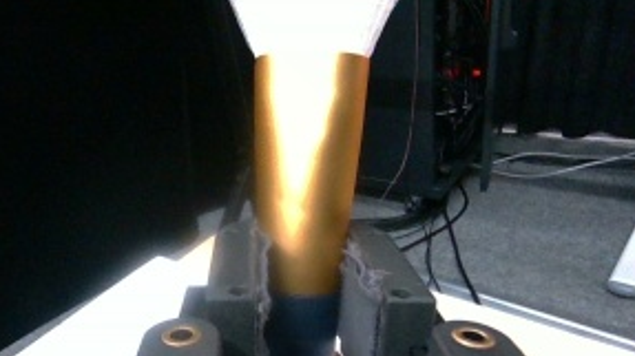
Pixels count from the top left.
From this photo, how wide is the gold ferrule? roughly 2 centimeters
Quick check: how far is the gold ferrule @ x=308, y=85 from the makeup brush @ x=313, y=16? roughly 1 centimeter
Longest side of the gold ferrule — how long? roughly 4 centimeters
